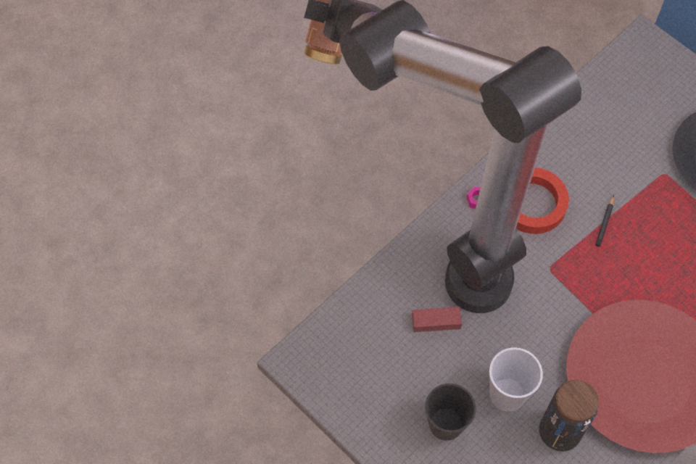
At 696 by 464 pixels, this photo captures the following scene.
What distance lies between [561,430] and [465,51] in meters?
0.58

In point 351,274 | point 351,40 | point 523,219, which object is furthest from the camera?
point 351,274

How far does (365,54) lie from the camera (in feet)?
4.72

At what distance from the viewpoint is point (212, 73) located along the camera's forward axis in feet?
10.09

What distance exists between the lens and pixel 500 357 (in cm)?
172.2

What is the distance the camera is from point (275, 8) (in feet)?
10.40

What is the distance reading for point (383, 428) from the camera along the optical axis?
1.76 metres

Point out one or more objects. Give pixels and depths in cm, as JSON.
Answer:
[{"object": "jar", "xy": [568, 415], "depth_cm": 161.8}]

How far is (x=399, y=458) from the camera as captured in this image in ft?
5.70

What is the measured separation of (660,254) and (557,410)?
393mm

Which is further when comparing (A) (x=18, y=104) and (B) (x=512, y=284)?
(A) (x=18, y=104)

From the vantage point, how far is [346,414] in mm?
1769

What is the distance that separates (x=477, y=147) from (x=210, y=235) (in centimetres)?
70.6

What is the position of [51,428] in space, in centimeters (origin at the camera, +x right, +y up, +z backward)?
(-66.2, -43.8, -263.7)

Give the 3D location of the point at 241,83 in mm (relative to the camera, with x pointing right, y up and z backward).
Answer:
(-277, 386, -3061)

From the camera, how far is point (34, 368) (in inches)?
106.33

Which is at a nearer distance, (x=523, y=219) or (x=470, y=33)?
(x=523, y=219)

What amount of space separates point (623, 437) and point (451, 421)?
0.828 feet
